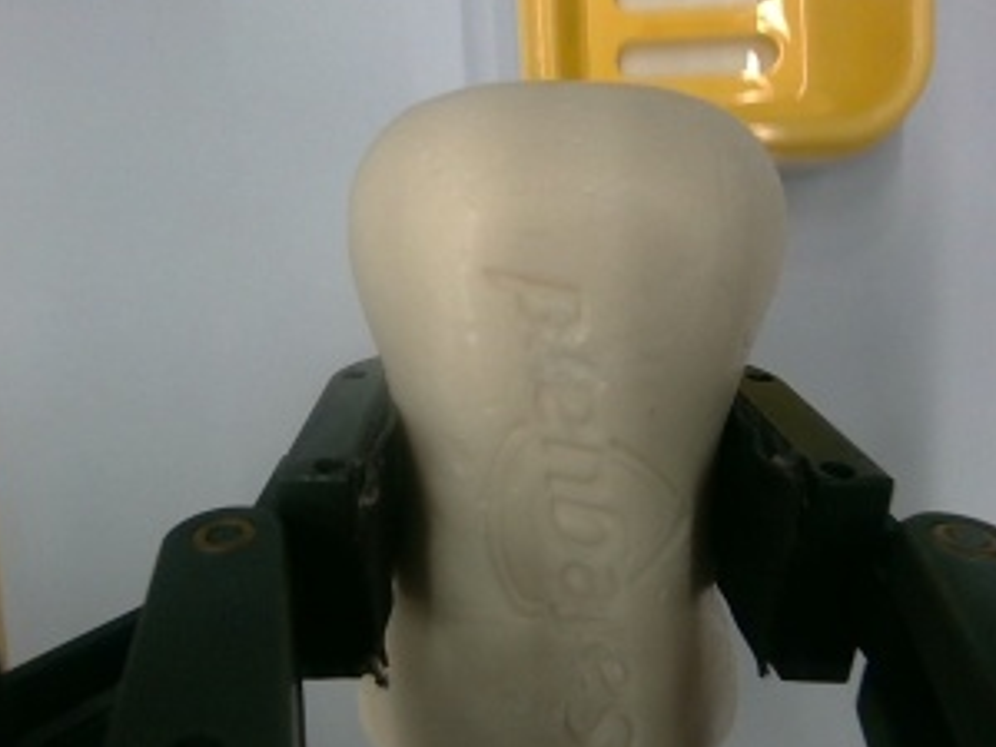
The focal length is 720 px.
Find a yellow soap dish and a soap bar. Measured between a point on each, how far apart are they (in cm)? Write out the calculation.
Yellow soap dish: pixel (801, 54), depth ≈ 18.8 cm
Soap bar: pixel (569, 210), depth ≈ 6.3 cm
Offset in the image plane ≈ 10.5 cm
Depth offset = 18.8 − 6.3 = 12.5 cm
Distance = √(offset in the image plane² + depth offset²) = √(10.5² + 12.5²) = 16.3 cm
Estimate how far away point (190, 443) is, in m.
0.210
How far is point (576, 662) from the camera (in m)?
0.071
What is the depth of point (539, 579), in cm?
7.1
